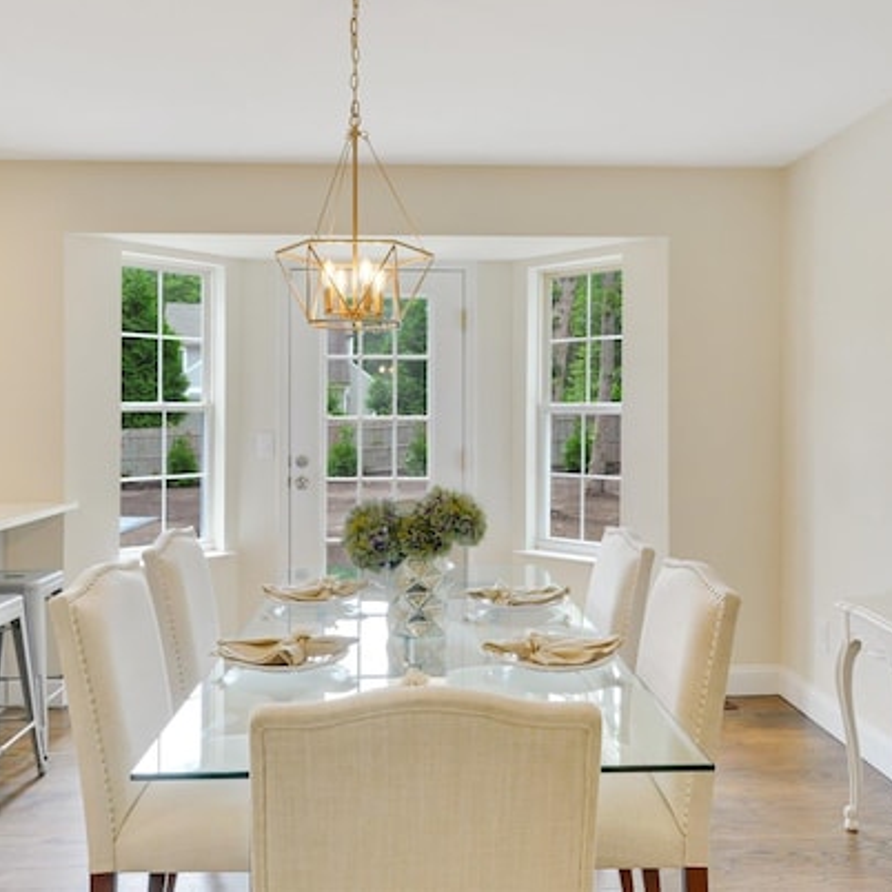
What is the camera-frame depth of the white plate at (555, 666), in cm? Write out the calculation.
Opposite edges: (494, 660), (615, 659)
Real span across the line of sight ~ 27.7 cm
Span in pixels = sqrt((615 - 494)**2 + (660 - 659)**2) = 121 px
Focal length ~ 850 px
Distance from the camera = focal length * real span / span in pixels = 850 * 27.7 / 121 = 194.6 cm
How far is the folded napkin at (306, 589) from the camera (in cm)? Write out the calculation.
Opposite edges: (266, 596), (363, 584)
Real span across the line of sight ~ 30.7 cm
Span in pixels = sqrt((363 - 266)**2 + (596 - 584)**2) = 98 px
Distance from the camera = focal length * real span / span in pixels = 850 * 30.7 / 98 = 266.3 cm
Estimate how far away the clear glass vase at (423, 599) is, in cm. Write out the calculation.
Opposite edges: (419, 560), (419, 639)
Real span across the line of sight ~ 21.8 cm
Span in pixels = 639 - 560 = 79 px
Distance from the camera = focal length * real span / span in pixels = 850 * 21.8 / 79 = 234.6 cm
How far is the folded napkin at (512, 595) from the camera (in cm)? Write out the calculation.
Opposite edges: (467, 596), (568, 594)
Real span across the line of sight ~ 31.4 cm
Span in pixels = sqrt((568 - 467)**2 + (596 - 594)**2) = 101 px
Distance from the camera = focal length * real span / span in pixels = 850 * 31.4 / 101 = 264.3 cm
